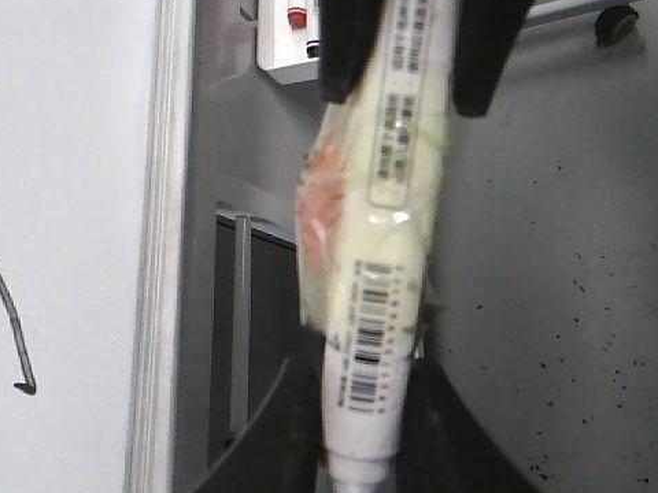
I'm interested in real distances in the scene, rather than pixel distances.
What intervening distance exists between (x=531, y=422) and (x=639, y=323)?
0.21m

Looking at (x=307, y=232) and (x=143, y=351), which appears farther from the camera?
(x=143, y=351)

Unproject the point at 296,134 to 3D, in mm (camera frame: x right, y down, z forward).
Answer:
(-24, -84, 507)

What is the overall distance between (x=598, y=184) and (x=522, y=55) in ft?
0.86

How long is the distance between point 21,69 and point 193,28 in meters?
0.08

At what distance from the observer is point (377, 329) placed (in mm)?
96

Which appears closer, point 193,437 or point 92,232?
point 92,232

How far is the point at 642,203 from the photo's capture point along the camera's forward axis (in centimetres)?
99.6

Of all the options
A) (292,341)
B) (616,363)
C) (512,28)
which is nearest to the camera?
(512,28)

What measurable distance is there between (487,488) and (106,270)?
24.5 cm

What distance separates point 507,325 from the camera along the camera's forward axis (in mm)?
1047

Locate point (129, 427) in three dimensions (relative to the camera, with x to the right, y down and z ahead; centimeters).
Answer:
(-8.1, 7.4, 28.7)

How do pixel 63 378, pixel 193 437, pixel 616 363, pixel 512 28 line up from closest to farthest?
pixel 512 28 → pixel 63 378 → pixel 193 437 → pixel 616 363

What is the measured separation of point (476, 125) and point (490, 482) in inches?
43.53

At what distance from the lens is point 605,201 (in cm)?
102.0

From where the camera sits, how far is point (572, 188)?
104.5 centimetres

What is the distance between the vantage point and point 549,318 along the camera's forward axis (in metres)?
1.02

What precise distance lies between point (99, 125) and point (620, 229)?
88.3 cm

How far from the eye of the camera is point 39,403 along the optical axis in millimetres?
273

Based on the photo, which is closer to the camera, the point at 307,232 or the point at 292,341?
the point at 307,232

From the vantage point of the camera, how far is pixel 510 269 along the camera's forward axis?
1.06 meters

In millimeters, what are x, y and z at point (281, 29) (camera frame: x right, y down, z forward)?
(-34, -155, 481)

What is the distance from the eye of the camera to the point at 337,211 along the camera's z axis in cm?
9.8
